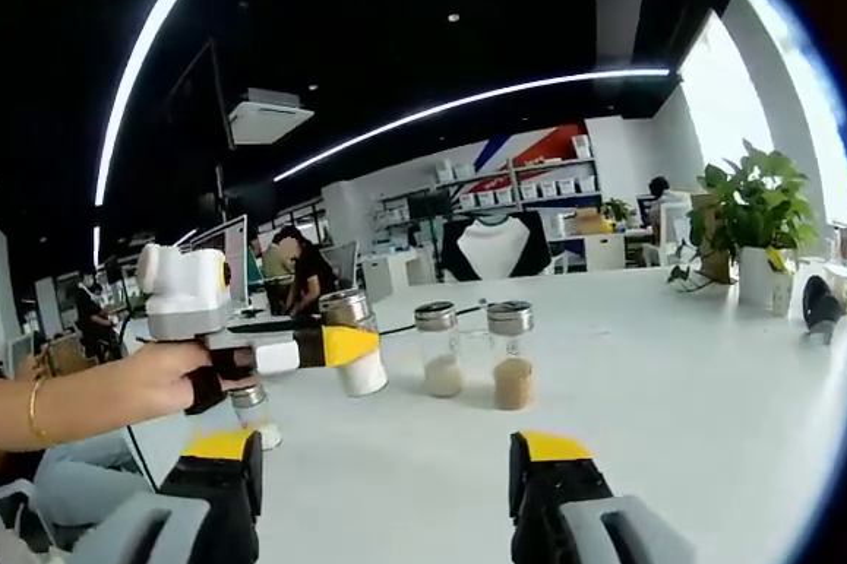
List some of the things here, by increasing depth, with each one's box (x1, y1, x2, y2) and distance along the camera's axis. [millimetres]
- computer monitor: [183, 216, 249, 310]; 757 mm
- green potted plant: [603, 197, 630, 222]; 2286 mm
- cardboard box: [575, 207, 606, 235]; 2308 mm
- white air conditioner: [228, 89, 313, 145]; 2575 mm
- white storage bin: [572, 134, 592, 159]; 3546 mm
- white storage bin: [557, 178, 576, 196]; 3847 mm
- white storage bin: [538, 180, 557, 199]; 4031 mm
- white storage bin: [519, 181, 538, 200]; 4246 mm
- white storage bin: [494, 187, 513, 205]; 4539 mm
- white storage bin: [434, 159, 453, 183]; 4945 mm

